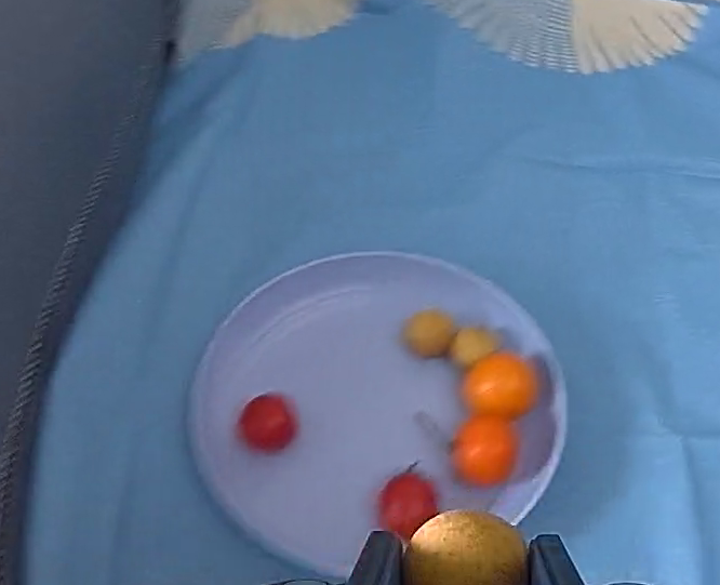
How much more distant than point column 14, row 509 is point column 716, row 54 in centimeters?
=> 24.2 cm
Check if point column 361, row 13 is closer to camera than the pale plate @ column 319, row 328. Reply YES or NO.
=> NO
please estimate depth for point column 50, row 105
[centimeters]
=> 44.8 cm
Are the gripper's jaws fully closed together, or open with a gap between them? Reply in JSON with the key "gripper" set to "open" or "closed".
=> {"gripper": "open"}
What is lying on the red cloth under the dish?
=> The cloth under the dish is blue rather than red, and the dish itself rests on it.
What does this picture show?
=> A gripper holds a round yellow-brown object near a pale purple plate with small red, orange and yellowish round items on it, set on a blue cloth.
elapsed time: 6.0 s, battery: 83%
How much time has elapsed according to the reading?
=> The elapsed time is 6.0 s.
